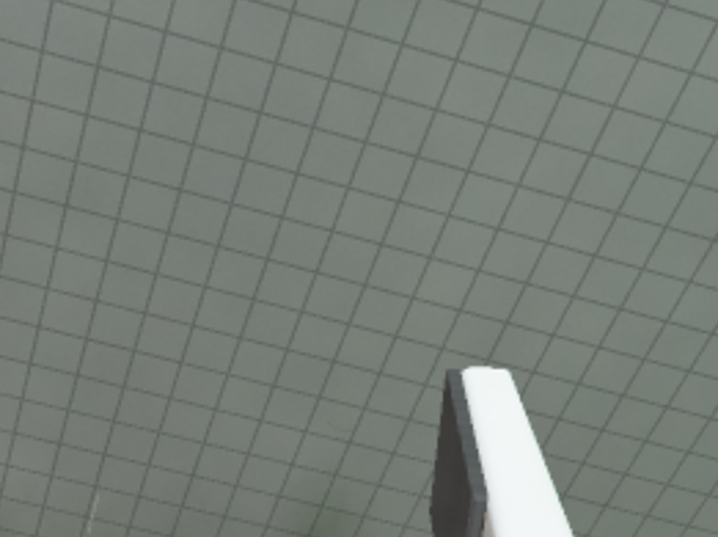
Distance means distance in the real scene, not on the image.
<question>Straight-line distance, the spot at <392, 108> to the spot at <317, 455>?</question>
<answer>about 0.086 m</answer>
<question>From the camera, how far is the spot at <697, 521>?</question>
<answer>about 0.264 m</answer>
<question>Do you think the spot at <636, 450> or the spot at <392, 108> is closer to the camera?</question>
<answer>the spot at <392, 108></answer>
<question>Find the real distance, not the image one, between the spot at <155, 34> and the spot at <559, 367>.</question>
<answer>about 0.108 m</answer>
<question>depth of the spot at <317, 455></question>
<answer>about 0.250 m</answer>
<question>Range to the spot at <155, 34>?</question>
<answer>about 0.194 m</answer>
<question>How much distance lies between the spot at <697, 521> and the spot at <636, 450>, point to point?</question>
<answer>about 0.027 m</answer>
